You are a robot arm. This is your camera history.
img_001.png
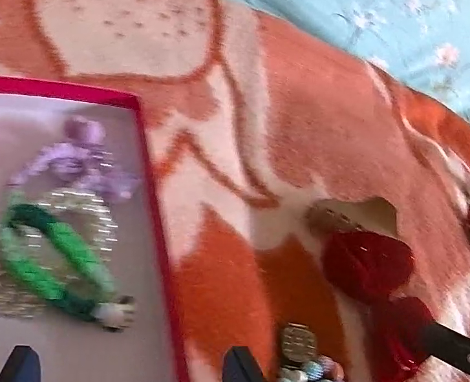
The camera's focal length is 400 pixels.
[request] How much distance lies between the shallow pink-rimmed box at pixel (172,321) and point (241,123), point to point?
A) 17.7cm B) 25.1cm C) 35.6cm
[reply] B) 25.1cm
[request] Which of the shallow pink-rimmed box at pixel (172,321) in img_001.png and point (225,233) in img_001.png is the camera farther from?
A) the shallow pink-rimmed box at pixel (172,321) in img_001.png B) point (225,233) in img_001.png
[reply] B) point (225,233) in img_001.png
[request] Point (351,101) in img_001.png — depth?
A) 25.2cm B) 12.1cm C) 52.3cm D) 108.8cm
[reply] C) 52.3cm
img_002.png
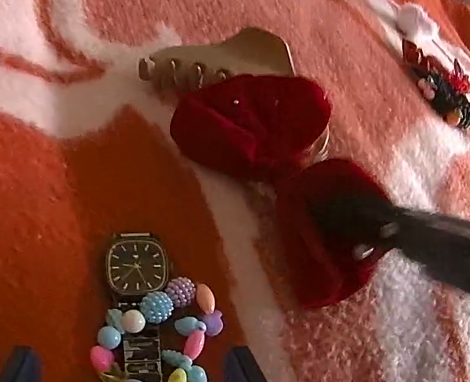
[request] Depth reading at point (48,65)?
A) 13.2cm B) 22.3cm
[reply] B) 22.3cm
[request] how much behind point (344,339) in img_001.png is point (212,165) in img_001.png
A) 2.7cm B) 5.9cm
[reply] B) 5.9cm
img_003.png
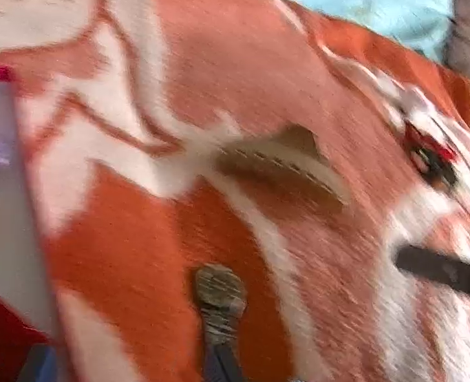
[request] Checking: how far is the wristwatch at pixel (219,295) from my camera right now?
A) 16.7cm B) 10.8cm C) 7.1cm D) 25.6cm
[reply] D) 25.6cm
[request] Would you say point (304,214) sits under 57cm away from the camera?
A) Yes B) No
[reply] A) Yes
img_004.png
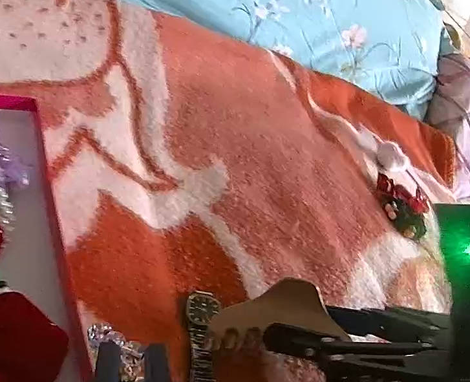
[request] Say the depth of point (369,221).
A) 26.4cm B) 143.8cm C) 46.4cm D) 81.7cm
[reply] C) 46.4cm
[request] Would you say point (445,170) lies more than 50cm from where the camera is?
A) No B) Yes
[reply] B) Yes
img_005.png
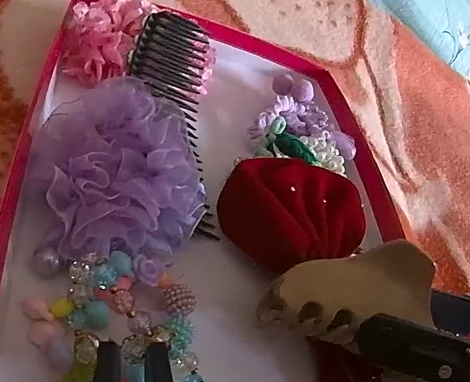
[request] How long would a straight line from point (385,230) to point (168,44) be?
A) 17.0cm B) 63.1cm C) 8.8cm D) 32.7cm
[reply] A) 17.0cm
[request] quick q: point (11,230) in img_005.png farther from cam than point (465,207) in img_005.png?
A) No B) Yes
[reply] A) No
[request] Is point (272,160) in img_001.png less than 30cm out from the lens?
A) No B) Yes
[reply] A) No
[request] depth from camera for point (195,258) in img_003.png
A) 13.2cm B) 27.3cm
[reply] B) 27.3cm
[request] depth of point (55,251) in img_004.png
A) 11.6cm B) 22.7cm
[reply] B) 22.7cm
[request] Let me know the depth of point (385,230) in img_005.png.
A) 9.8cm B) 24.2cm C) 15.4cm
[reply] B) 24.2cm
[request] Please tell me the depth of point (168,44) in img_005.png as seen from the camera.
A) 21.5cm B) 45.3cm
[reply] A) 21.5cm
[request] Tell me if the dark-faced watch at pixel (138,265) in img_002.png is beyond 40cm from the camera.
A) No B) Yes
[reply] A) No
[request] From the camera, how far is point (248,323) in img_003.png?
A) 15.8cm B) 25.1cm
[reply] B) 25.1cm
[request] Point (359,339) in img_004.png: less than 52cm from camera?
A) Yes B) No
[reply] A) Yes
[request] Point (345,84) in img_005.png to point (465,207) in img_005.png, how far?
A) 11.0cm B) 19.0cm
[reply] B) 19.0cm
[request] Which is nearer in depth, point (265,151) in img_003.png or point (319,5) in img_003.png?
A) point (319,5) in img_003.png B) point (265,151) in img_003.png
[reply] B) point (265,151) in img_003.png
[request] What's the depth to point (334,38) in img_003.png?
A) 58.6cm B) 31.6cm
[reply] A) 58.6cm
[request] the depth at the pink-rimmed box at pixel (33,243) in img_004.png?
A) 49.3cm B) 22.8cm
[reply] B) 22.8cm
